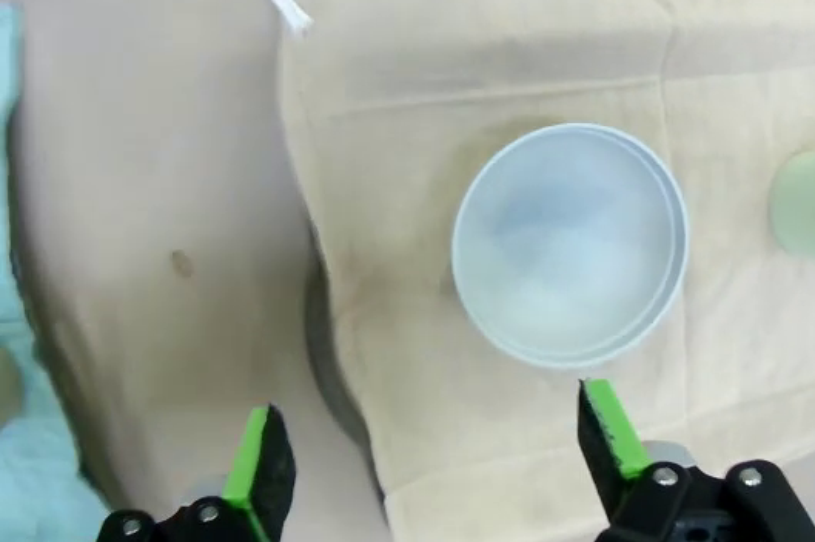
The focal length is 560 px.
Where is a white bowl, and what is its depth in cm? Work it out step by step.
Position in the image: (570, 234)
Edges: (570, 123), (570, 367)
Size in the image = 367 - 123 = 244 px
True size ~ 12.2 cm
Distance = focal length * true size / size in the image = 560 * 12.2 / 244 = 28.0 cm
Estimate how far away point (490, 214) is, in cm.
28.3
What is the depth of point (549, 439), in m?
0.317
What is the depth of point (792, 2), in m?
0.306
